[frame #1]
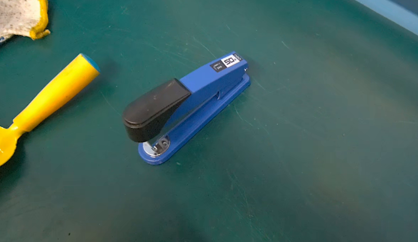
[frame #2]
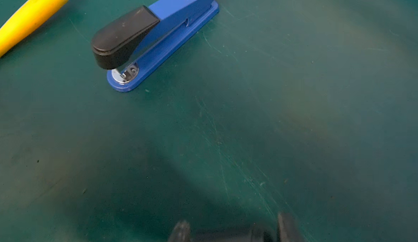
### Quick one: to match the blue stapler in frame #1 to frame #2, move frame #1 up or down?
up

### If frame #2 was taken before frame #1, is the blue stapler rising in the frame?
no

